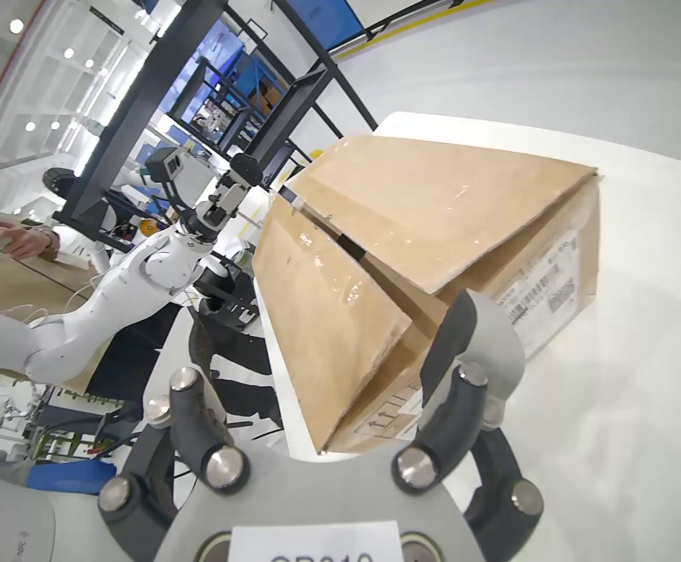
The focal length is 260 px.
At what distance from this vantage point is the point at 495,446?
0.07m

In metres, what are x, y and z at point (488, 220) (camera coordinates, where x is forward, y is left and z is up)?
(0.159, -0.097, 0.037)

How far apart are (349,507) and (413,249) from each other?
0.489 ft

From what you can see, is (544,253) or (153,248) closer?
(544,253)

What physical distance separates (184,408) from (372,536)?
0.05m

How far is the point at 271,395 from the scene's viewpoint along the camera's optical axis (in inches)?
45.66

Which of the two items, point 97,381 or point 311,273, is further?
point 97,381

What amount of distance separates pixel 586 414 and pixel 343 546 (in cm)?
26.6

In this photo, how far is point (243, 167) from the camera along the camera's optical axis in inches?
17.60

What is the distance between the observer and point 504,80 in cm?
126.3

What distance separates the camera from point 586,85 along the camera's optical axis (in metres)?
0.93

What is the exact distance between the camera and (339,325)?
0.20 metres

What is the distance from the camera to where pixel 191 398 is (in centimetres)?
7.0

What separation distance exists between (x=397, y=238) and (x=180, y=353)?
0.15m

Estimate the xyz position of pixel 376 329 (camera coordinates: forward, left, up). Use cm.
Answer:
(16.8, -2.7, -3.3)

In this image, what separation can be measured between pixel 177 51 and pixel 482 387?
0.91 meters

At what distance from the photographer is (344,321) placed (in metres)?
0.19

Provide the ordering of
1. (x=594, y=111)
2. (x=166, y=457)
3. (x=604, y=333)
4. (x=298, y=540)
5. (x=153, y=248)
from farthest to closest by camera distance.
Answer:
(x=594, y=111), (x=153, y=248), (x=604, y=333), (x=166, y=457), (x=298, y=540)

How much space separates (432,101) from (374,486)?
6.697 ft

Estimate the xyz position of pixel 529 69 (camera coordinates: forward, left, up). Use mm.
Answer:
(1177, -976, 1058)

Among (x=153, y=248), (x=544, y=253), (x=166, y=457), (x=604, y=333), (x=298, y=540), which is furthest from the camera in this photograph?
(x=153, y=248)

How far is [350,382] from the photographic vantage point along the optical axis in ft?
0.56

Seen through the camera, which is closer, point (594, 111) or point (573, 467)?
point (573, 467)
